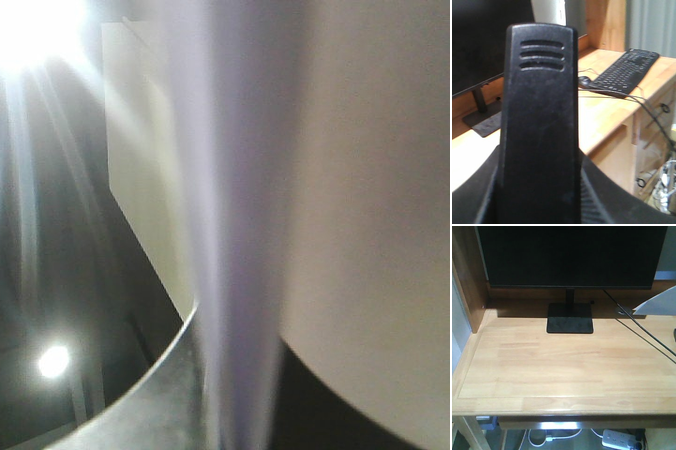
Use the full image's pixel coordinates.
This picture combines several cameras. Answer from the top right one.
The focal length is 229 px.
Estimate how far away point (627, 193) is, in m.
0.07
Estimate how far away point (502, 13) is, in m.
0.73
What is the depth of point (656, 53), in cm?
108.0
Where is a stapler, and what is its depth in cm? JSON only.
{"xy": [540, 117], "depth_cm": 8.7}
